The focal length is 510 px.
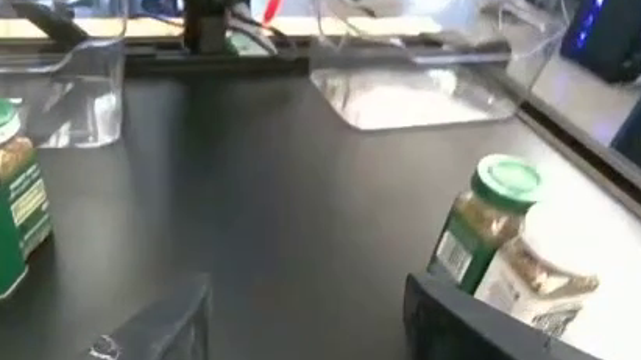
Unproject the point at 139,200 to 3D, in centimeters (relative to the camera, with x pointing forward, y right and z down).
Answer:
(41.1, -15.1, 1.7)

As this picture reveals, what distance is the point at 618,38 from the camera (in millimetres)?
3015

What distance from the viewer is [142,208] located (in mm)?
402

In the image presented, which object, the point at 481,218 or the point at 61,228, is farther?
the point at 61,228

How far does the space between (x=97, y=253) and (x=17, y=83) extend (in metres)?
0.178

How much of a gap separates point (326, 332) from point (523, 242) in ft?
0.436

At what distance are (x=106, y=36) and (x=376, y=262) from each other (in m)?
0.410

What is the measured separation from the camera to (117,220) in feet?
1.265

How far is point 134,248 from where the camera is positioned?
36.5cm

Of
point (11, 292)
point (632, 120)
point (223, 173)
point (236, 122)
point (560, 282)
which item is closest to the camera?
point (560, 282)

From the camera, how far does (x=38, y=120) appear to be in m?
0.434

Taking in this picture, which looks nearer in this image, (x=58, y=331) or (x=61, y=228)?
(x=58, y=331)

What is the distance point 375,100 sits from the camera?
0.552 metres

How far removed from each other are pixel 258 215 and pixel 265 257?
0.049 meters

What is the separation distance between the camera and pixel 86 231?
37.1cm

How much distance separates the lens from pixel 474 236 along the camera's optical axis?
0.323 metres

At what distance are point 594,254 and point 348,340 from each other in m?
0.151

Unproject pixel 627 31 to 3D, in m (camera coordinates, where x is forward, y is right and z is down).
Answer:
(2.967, 1.659, -0.799)

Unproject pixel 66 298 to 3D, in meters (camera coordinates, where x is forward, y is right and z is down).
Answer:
(0.318, -0.169, 0.079)

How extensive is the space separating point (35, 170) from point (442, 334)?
1.054 ft

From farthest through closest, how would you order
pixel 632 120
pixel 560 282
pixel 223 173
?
pixel 632 120
pixel 223 173
pixel 560 282

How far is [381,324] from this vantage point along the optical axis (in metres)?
0.346

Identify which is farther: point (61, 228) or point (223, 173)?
point (223, 173)
